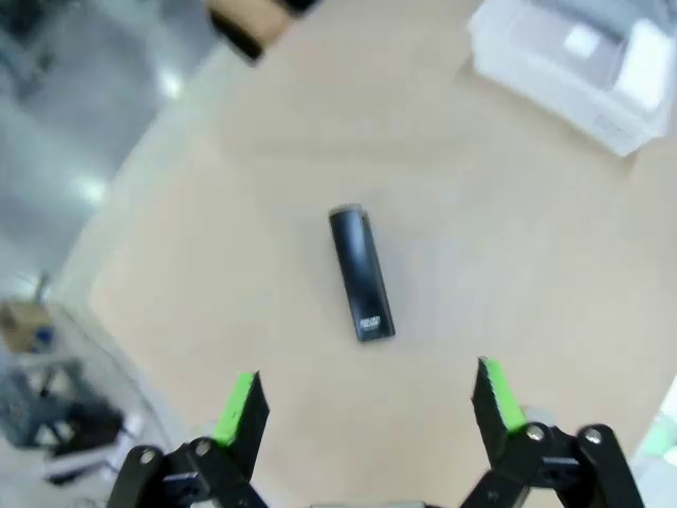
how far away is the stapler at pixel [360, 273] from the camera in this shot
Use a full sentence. Relative to the camera, the stapler at pixel [360, 273] sits at a depth of 30.5cm.
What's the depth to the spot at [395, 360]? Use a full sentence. From where the picture was taken, the spot at [395, 360] is about 32.8cm away.
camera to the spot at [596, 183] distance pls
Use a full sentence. The camera is separated from the spot at [596, 183] by 32.6cm.
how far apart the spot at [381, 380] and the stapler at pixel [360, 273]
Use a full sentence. The stapler at pixel [360, 273] lies at a distance from the spot at [381, 380] of about 10.0cm.
